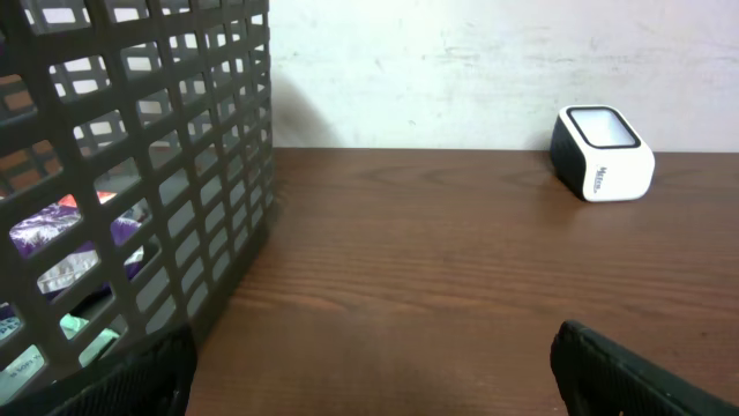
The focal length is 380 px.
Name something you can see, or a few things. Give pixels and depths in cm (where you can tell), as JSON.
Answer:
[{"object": "basket wall", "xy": [173, 173]}, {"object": "scanner", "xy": [602, 153], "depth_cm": 44.5}, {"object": "purple packet", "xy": [52, 225]}]

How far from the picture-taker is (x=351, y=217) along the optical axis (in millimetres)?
441

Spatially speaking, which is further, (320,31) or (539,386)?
(320,31)

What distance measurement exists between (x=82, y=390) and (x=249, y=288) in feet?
0.952

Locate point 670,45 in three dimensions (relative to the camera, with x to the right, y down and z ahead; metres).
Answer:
(0.420, -0.229, 0.523)

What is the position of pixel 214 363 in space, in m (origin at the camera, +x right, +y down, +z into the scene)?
(-0.116, 0.114, 0.275)

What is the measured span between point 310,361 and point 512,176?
0.387m

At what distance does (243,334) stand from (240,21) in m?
0.238

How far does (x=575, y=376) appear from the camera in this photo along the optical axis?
0.084 metres

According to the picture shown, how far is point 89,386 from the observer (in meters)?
0.062

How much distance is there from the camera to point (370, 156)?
1.923 ft

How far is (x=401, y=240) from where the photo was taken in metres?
0.401

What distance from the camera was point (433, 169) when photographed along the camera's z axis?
1.803 ft

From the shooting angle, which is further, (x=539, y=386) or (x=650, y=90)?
(x=650, y=90)

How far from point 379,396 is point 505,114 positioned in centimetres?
47.4

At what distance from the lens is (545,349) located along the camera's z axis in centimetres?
28.5

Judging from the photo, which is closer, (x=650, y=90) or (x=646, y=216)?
(x=646, y=216)

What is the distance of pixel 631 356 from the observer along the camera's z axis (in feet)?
0.236
